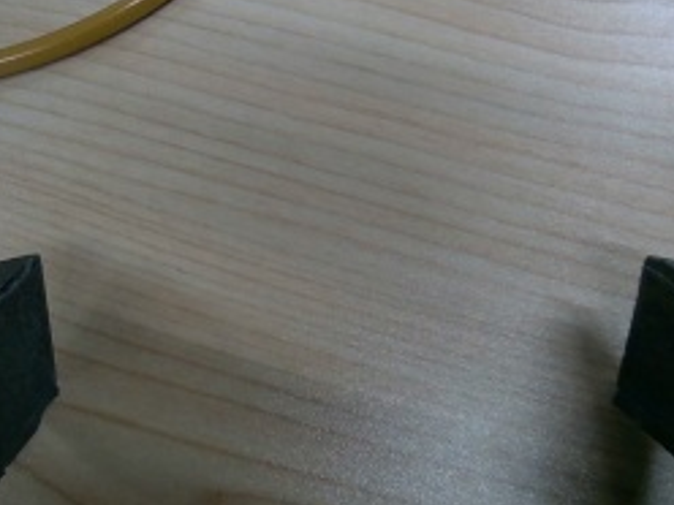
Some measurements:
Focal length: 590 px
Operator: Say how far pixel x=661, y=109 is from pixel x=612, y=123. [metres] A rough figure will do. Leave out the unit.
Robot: 0.01
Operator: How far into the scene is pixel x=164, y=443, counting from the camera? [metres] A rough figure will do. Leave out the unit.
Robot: 0.07
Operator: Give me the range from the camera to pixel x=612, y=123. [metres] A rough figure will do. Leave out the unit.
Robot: 0.10
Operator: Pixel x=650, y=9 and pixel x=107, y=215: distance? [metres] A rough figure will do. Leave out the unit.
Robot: 0.10
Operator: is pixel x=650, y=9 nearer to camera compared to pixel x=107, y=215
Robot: Nope
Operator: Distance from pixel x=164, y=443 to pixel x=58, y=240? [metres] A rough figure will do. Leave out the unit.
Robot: 0.03
